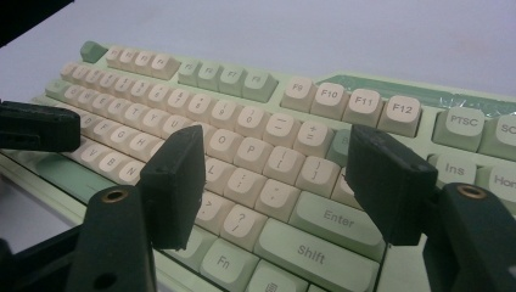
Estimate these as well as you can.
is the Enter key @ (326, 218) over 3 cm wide No
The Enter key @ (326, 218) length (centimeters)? ~3.8 cm
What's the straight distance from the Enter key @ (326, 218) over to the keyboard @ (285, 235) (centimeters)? ~2.0 cm
